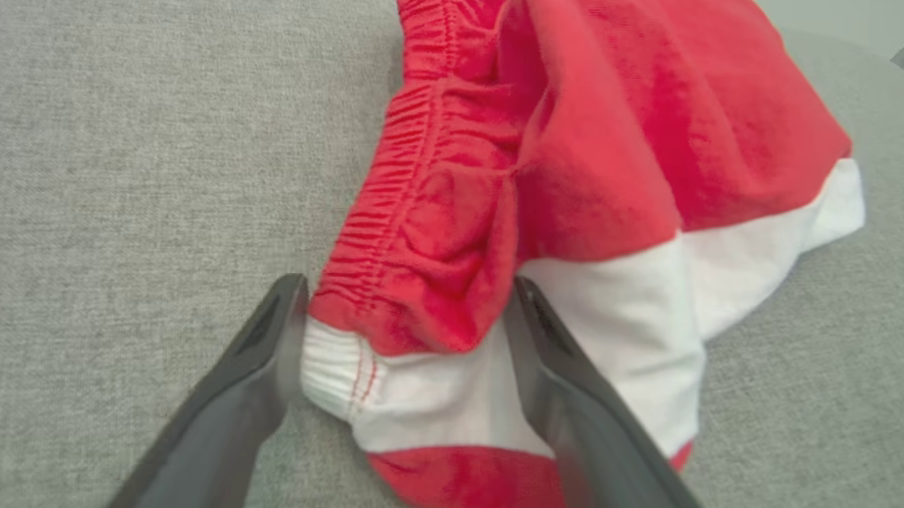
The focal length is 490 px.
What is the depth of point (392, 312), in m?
0.101
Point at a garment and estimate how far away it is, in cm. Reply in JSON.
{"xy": [613, 159], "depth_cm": 9.0}
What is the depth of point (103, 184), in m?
0.133
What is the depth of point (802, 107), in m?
0.148
